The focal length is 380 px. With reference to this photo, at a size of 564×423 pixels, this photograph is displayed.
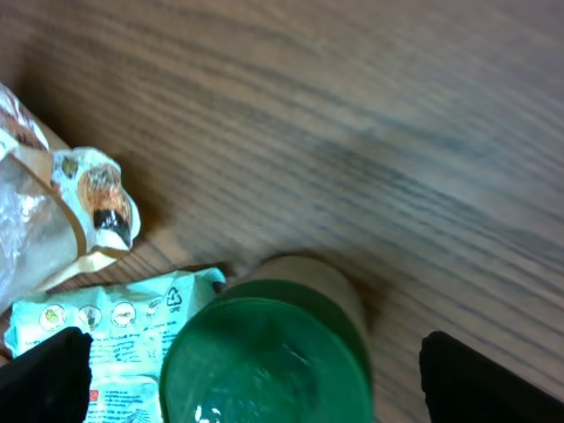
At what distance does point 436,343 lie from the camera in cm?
9.3

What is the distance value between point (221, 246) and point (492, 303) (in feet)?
0.44

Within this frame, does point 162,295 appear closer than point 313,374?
No

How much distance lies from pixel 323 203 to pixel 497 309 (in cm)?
9.3

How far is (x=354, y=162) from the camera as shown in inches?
7.39

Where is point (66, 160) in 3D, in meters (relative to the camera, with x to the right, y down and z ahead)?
(-0.104, -0.025, 0.177)

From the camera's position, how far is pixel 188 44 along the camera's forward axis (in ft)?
0.66

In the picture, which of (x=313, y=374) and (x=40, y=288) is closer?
(x=313, y=374)

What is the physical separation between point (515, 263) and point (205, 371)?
14.6 centimetres

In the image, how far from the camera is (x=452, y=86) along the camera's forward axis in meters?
0.18

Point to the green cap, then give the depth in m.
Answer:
(267,360), 0.106 m

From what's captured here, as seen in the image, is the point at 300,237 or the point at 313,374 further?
the point at 300,237

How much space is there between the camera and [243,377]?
0.345 ft

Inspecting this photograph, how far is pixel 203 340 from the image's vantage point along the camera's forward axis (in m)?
0.11

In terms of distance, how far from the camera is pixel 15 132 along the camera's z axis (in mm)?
171

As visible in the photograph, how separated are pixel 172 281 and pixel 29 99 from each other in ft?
0.48

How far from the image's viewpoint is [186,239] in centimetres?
20.5

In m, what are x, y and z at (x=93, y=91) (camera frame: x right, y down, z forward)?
(-0.109, -0.069, 0.213)
